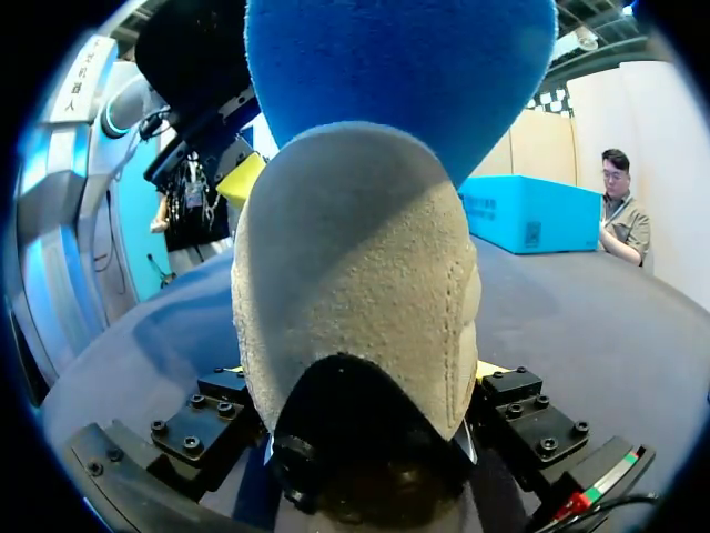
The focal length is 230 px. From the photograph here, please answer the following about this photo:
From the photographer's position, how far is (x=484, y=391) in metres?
0.071

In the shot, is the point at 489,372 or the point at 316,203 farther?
the point at 489,372

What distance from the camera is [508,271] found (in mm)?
291

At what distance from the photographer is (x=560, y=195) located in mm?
322

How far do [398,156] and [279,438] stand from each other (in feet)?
0.268

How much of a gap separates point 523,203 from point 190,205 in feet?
4.321

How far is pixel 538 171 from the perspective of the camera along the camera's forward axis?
6.194 ft

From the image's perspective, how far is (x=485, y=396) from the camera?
6.9 centimetres

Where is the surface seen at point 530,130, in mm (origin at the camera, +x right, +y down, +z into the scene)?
(1741, -1554, 1738)

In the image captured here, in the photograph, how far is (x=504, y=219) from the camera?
38.3 centimetres

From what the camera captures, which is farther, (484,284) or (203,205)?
(203,205)

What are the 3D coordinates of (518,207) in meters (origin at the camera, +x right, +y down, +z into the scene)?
(0.255, -0.114, 0.334)

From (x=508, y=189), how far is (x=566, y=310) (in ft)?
0.853

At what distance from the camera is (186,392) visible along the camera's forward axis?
0.358 ft

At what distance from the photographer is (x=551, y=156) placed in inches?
68.41

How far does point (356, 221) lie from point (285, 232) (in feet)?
0.058

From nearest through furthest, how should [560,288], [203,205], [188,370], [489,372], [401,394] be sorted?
[401,394], [489,372], [188,370], [560,288], [203,205]

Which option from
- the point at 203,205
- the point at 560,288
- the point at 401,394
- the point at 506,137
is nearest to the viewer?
the point at 401,394

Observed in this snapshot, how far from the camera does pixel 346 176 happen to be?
0.052m

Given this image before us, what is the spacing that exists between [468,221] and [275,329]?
571mm

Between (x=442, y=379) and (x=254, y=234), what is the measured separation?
62 mm

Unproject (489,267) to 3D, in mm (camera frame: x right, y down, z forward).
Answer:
(173, -9, 309)

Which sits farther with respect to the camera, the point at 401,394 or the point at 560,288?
the point at 560,288
